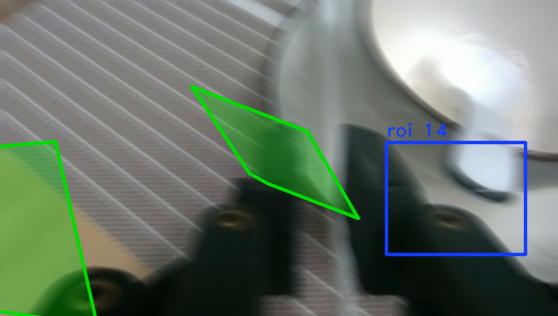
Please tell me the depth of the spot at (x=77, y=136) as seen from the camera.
19.6cm
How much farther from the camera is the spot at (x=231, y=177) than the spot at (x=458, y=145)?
8.7cm
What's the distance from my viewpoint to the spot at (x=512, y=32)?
17.7cm
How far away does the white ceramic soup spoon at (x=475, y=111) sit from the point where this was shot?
11.7cm
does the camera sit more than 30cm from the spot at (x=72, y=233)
nope
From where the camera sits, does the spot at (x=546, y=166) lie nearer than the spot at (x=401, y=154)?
yep
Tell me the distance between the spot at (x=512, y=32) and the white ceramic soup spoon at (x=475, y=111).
9.0cm
